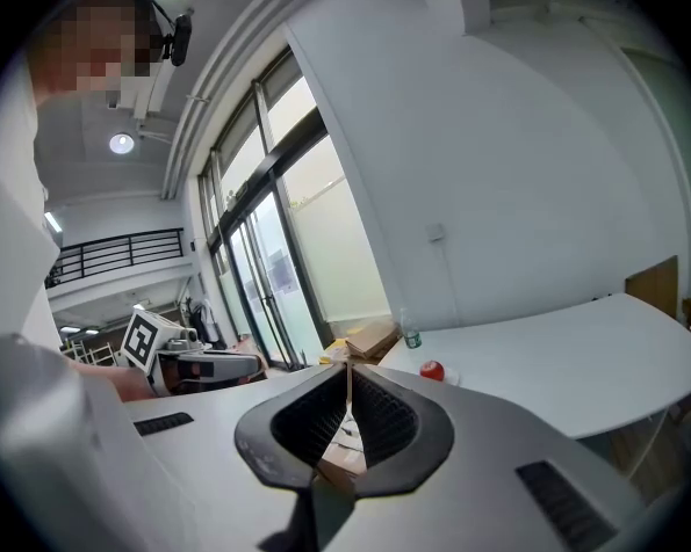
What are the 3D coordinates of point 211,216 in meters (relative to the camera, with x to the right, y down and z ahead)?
(-2.531, -1.132, 2.793)

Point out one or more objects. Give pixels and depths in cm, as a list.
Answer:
- apple [430,371]: 46.7 cm

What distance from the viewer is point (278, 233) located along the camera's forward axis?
184.1 centimetres

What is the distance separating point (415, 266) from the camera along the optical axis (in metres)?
0.90

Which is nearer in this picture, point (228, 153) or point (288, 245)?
point (288, 245)

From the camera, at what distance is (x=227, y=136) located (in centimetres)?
228.2

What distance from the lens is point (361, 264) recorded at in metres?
1.37

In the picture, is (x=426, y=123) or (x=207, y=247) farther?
(x=207, y=247)

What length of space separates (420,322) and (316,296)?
41.95 inches

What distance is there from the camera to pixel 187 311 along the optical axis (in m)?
2.60

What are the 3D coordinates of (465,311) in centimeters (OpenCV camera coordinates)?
(61.6, 18.3, 79.2)

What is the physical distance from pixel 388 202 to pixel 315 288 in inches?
43.29

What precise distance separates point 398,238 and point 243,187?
208.1 cm

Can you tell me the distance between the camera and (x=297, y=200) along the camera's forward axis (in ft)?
5.44

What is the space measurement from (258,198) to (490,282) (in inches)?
92.79

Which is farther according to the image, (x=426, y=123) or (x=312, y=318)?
(x=312, y=318)

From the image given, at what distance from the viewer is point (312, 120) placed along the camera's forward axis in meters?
1.25

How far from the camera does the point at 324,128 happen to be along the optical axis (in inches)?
50.08
